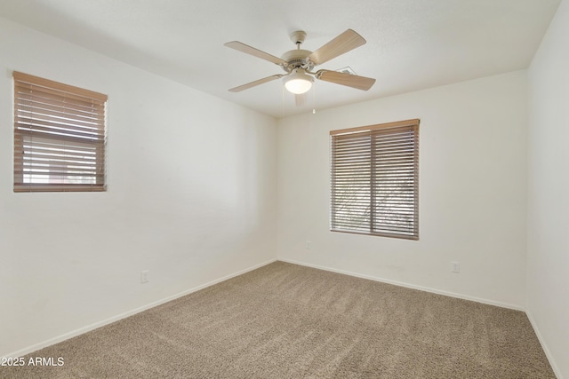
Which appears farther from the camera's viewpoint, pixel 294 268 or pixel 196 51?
pixel 294 268

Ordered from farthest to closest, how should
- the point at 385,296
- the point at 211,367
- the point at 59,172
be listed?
1. the point at 385,296
2. the point at 59,172
3. the point at 211,367

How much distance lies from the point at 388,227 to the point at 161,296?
2.91m

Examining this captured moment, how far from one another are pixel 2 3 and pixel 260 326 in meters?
3.06

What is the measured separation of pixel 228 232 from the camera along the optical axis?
3.65 metres

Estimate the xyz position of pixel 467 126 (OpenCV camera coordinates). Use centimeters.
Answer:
(207, -72, 293)

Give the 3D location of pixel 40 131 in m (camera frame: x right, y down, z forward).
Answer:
(-1.95, -0.46, 2.06)

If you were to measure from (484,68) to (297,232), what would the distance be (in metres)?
3.15

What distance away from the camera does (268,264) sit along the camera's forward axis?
4.25m

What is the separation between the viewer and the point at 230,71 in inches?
105

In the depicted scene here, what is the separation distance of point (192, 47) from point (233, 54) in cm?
35

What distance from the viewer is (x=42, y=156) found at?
207cm

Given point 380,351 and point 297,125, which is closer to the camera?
point 380,351

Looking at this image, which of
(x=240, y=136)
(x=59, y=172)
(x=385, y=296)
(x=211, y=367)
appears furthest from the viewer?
(x=240, y=136)

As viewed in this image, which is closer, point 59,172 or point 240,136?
point 59,172

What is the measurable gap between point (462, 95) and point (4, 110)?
13.9 ft

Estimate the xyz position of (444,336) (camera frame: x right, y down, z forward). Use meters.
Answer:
(1.35, 1.25, 2.19)

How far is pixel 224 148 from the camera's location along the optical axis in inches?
141

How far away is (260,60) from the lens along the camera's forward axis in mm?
2439

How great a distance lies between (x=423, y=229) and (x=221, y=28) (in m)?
3.06

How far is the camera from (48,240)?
2066 millimetres

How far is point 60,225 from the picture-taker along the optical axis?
213 cm

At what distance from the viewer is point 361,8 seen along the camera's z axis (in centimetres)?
175
